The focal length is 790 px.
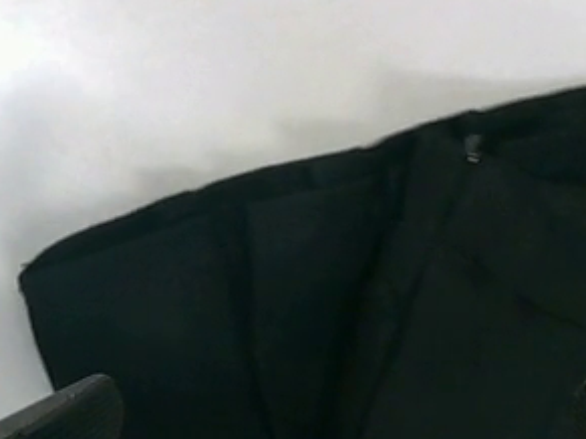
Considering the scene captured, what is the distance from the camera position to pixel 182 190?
0.917ft

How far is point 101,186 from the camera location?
271 mm

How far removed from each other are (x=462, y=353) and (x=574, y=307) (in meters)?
0.057

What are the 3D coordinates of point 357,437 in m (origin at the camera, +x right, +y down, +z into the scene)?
(0.022, 0.075, 0.264)

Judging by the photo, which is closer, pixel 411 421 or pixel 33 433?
pixel 33 433

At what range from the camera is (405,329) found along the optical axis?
10.77 inches

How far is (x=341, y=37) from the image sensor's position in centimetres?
29.6

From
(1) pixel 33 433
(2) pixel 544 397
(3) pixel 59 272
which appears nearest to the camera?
(1) pixel 33 433

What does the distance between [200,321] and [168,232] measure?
0.105ft

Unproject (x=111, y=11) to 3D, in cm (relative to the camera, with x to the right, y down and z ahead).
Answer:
(-5.8, -6.6, 27.0)

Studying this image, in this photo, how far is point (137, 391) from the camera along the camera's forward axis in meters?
0.270

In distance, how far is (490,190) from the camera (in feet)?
0.940

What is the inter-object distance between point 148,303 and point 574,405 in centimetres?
17.6

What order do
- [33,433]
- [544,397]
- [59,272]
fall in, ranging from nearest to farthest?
[33,433] → [59,272] → [544,397]

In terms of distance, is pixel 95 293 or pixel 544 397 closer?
pixel 95 293

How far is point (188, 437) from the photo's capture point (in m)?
0.274

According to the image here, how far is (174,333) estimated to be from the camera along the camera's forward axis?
0.885 feet

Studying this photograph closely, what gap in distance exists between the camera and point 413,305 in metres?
0.275

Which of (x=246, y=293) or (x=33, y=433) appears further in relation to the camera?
(x=246, y=293)

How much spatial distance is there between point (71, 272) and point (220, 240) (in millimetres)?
49

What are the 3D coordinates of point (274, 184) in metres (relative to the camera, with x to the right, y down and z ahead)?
(-0.006, -0.012, 0.280)

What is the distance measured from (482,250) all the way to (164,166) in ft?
0.385

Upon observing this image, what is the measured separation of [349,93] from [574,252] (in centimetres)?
11.1
